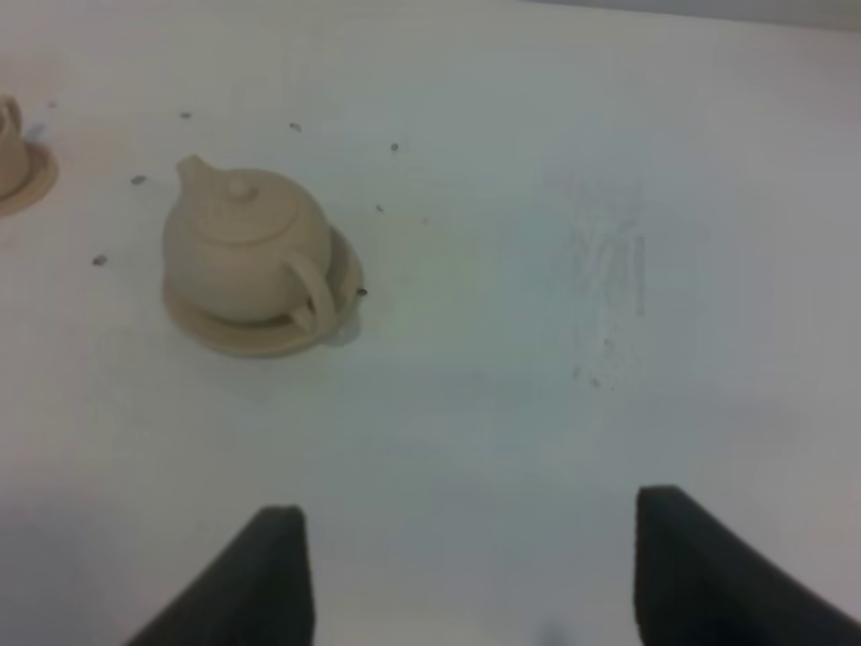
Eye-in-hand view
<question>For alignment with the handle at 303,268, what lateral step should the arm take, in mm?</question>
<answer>It comes to 59 mm left.</answer>
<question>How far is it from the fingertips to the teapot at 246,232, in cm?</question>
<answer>About 30.9 cm straight-line.</answer>
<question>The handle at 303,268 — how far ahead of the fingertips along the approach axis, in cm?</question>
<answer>29.3 cm more.</answer>
